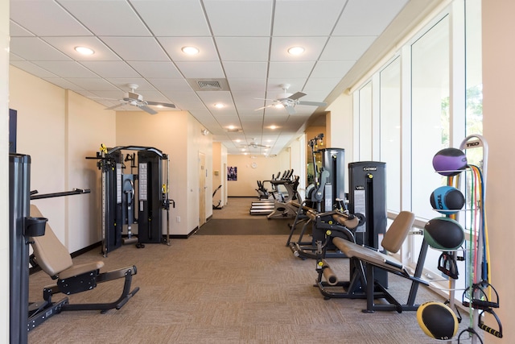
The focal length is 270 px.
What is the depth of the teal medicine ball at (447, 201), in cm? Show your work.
Edges: (429, 199), (465, 199)
Real size: about 23.0 cm
Size in pixels = 465 - 429 = 36 px
Distance from the camera = focal length * real size / size in pixels = 270 * 23.0 / 36 = 172.5 cm
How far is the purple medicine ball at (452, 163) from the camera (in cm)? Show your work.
Edges: (432, 161), (467, 161)
Real size: about 23.4 cm
Size in pixels = 467 - 432 = 35 px
Distance from the camera = focal length * real size / size in pixels = 270 * 23.4 / 35 = 180.5 cm
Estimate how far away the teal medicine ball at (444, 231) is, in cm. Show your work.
Edges: (423, 234), (464, 234)
Real size: about 26.6 cm
Size in pixels = 464 - 423 = 41 px
Distance from the camera = focal length * real size / size in pixels = 270 * 26.6 / 41 = 175.2 cm
